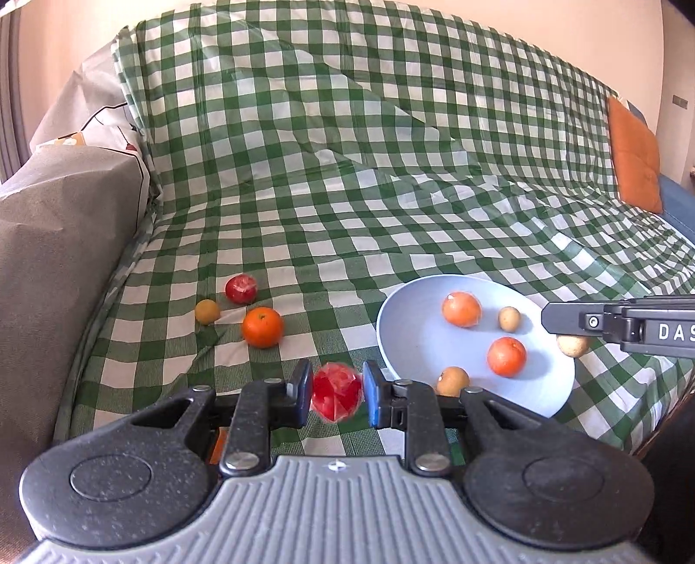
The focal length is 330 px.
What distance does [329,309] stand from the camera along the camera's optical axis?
339mm

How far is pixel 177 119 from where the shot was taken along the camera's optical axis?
48.5cm

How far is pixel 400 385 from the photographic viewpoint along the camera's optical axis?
105 mm

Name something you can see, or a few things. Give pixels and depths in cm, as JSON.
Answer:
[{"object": "blue plate", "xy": [408, 321], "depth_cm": 31.7}, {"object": "checked cloth", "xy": [348, 182], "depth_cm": 56.3}, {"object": "wrapped red fruit", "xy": [337, 391], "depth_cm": 13.4}]

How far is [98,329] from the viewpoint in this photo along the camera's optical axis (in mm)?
262

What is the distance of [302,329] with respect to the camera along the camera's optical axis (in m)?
0.313

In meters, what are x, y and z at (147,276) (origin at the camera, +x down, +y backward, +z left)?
(-0.017, -0.355, 0.241)

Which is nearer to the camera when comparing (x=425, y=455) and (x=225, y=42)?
(x=425, y=455)

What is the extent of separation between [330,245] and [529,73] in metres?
0.772

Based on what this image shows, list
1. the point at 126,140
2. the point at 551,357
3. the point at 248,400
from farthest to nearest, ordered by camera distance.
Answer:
the point at 126,140 → the point at 551,357 → the point at 248,400

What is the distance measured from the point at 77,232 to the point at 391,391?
12.95 inches

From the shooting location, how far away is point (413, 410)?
0.277 ft

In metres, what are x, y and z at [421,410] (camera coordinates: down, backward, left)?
(0.034, -0.084, -0.023)

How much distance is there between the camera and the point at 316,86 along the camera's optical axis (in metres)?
0.537

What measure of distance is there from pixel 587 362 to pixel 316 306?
317 millimetres

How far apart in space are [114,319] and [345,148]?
488 millimetres

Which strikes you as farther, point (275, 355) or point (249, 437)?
point (275, 355)

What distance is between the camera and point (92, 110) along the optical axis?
417 millimetres
